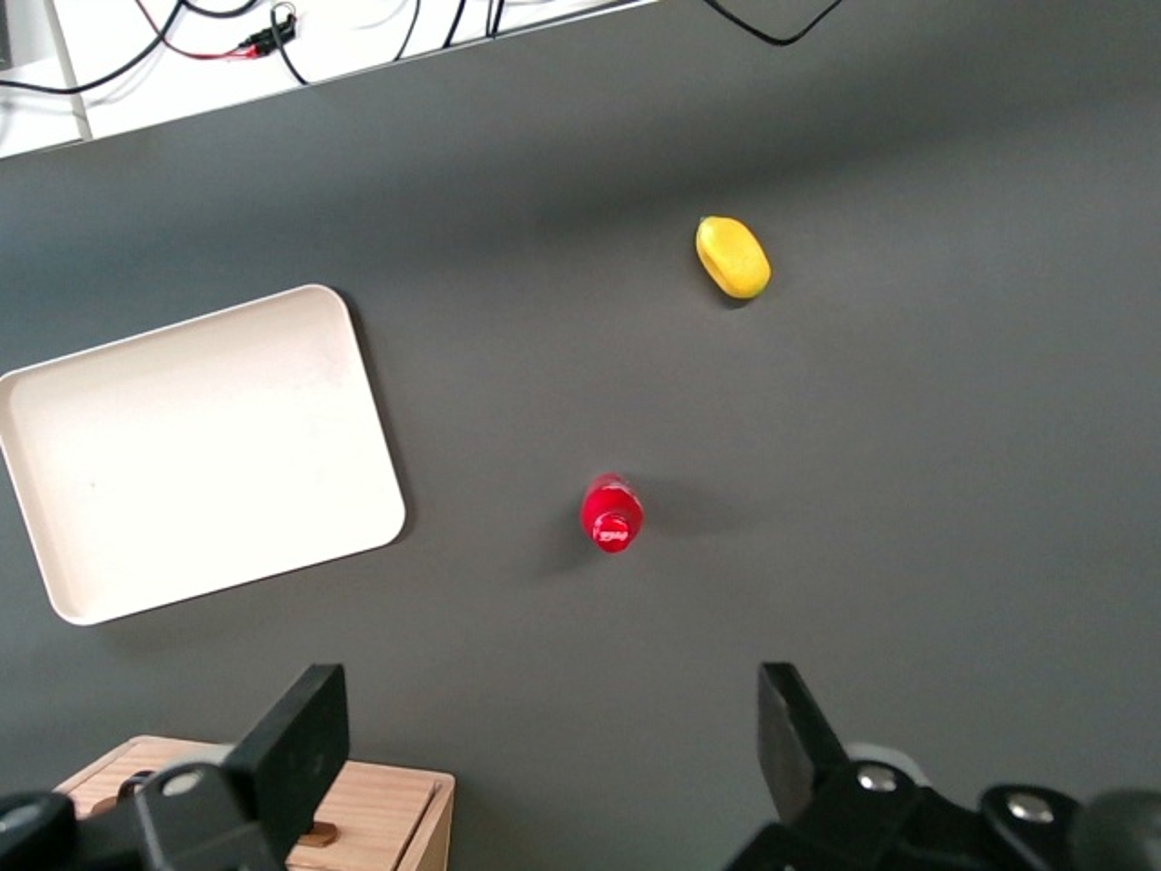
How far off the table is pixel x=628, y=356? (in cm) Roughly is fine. 0 centimeters
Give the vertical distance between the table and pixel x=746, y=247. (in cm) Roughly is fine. 3 centimeters
